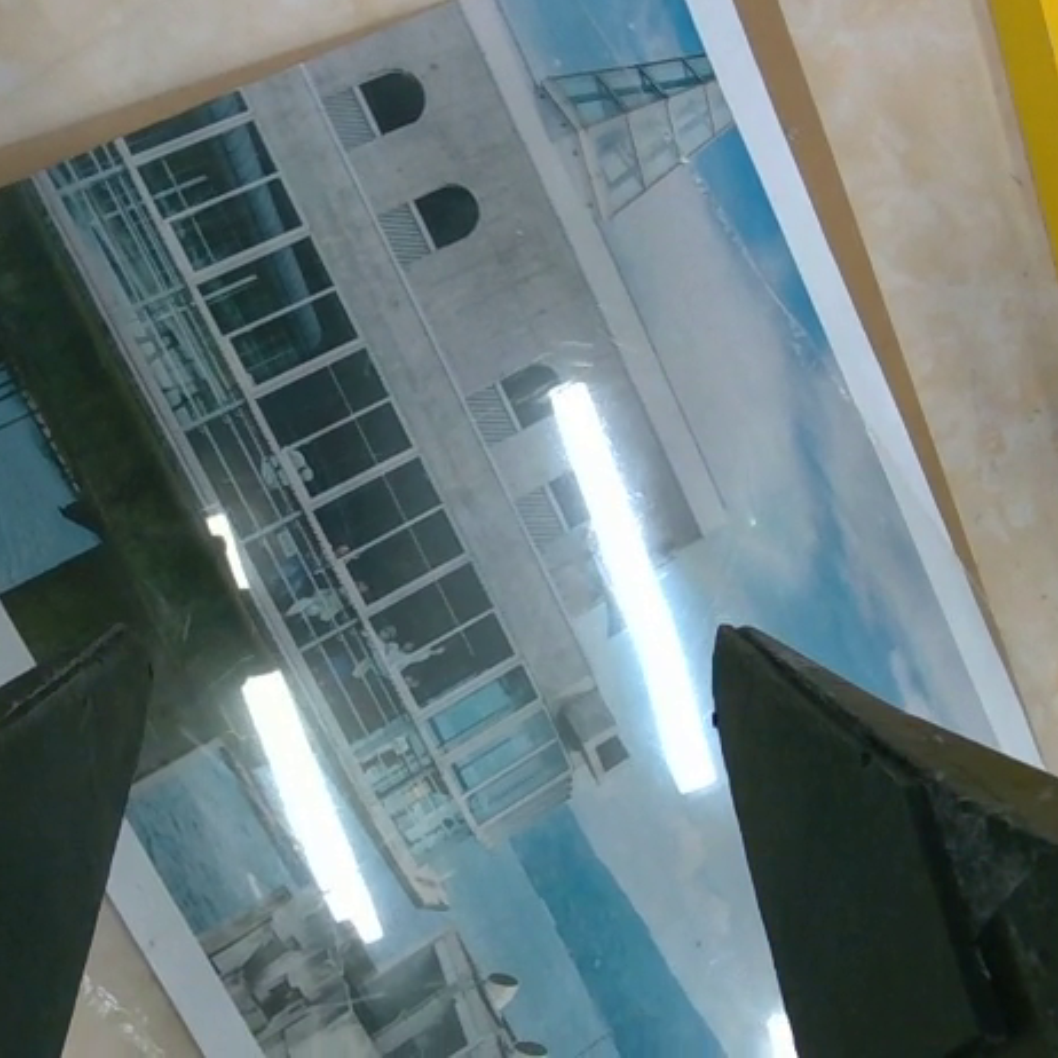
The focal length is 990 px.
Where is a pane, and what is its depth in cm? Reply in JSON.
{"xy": [250, 291], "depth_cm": 28.5}
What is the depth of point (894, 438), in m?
0.344
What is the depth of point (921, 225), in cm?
34.8
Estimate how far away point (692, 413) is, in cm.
32.2
